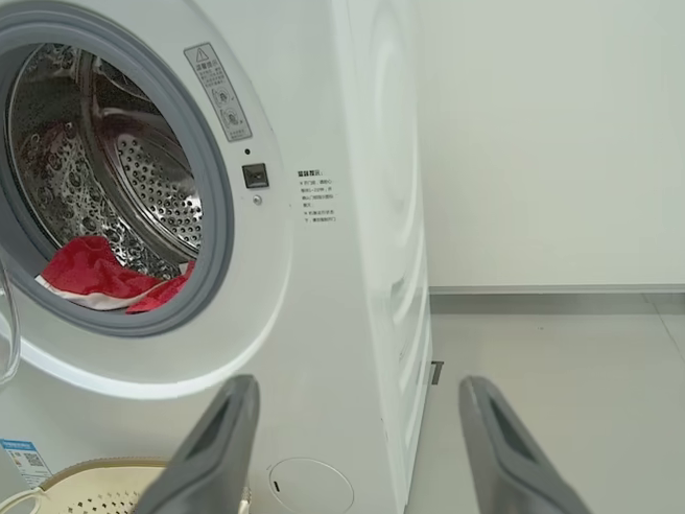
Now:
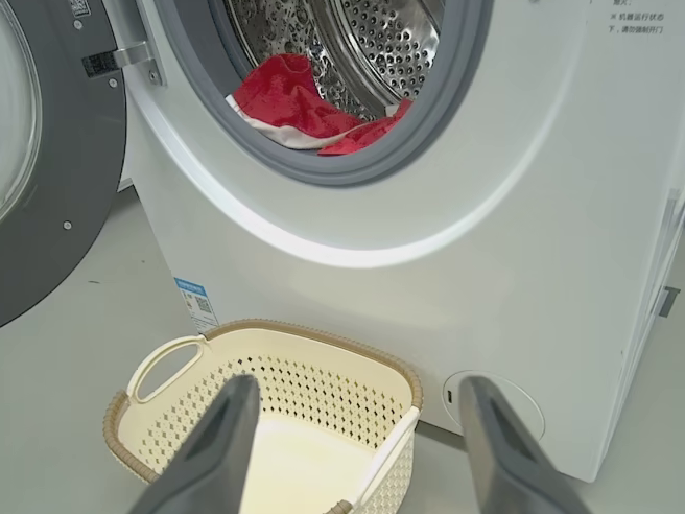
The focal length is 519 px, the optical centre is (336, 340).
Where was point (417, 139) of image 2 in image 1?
[201, 294]
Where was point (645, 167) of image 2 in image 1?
[352, 297]
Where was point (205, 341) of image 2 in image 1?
[41, 492]
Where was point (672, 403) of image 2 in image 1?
[449, 450]
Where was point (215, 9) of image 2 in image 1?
[17, 208]
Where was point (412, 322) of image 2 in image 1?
hidden
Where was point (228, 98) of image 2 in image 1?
[37, 278]
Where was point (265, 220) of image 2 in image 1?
[87, 372]
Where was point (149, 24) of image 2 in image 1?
out of view
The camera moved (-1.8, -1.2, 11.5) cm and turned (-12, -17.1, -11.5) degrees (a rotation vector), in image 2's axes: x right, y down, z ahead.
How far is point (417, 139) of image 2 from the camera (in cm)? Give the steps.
In image 1: (201, 294)
Lens distortion: small
Corrected for the turn = (201, 294) rotated by (12, 17.1, 11.5) degrees = (379, 172)
Disparity in x = 379 − 417 = -38 px
Pixels from centre = 379 − 336 = 43 px
Depth = (focal length × move right − pixels from centre × move ahead) ÷ disparity = (519 × (-1.8) − 43 × 11.5) ÷ (-38) = (-934.2 − 494.5) ÷ (-38) = -1428.7 ÷ (-38) = 37.6 cm
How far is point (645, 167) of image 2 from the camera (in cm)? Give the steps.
In image 1: (352, 297)
Lens distortion: small
Corrected for the turn = (352, 297) rotated by (12, 17.1, 11.5) degrees = (538, 199)
Disparity in x = 538 − 645 = -107 px
Pixels from centre = 538 − 336 = 202 px
Depth = (focal length × move right − pixels from centre × move ahead) ÷ disparity = (519 × (-1.8) − 202 × 11.5) ÷ (-107) = (-934.2 − 2323) ÷ (-107) = -3257.2 ÷ (-107) = 30.4 cm
